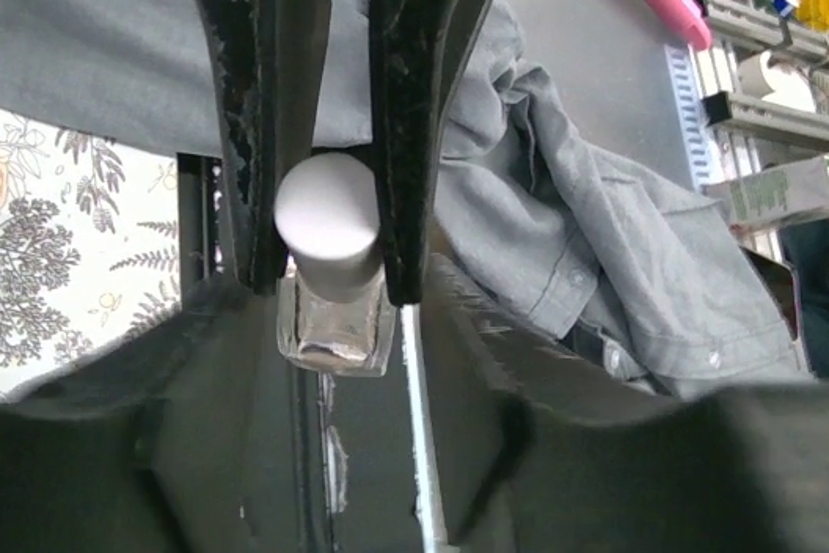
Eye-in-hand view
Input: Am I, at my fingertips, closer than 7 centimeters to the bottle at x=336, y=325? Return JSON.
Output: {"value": true}
